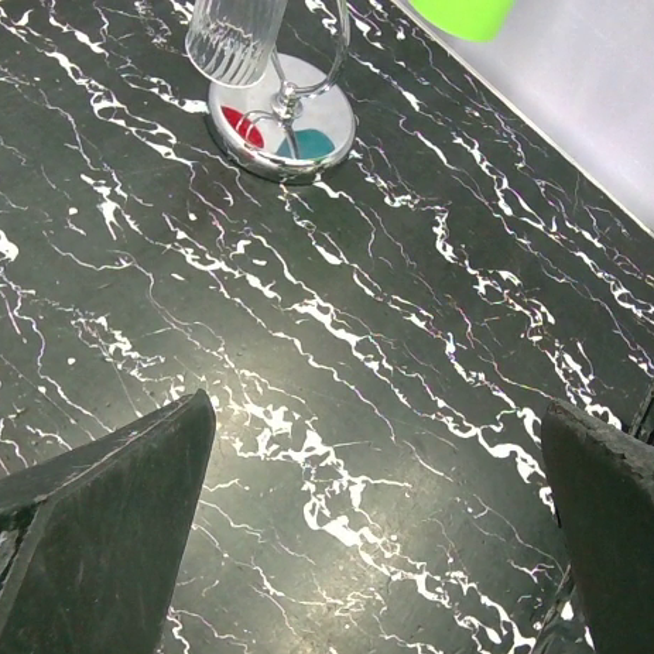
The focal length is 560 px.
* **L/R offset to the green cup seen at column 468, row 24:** Right by 6.2 centimetres.
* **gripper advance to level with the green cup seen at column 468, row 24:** 34.9 centimetres.
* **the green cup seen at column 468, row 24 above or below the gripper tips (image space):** Above.
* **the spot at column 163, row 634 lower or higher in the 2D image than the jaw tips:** Lower.
